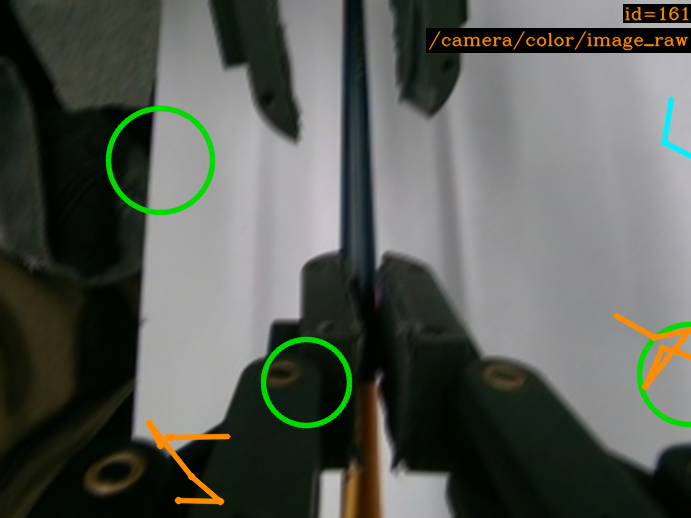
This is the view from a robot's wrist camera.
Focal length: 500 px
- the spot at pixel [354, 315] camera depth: 3 in
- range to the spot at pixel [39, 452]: 11 in
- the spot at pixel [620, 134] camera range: 9 in
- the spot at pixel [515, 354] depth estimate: 8 in
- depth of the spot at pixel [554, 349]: 8 in
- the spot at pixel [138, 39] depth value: 41 in
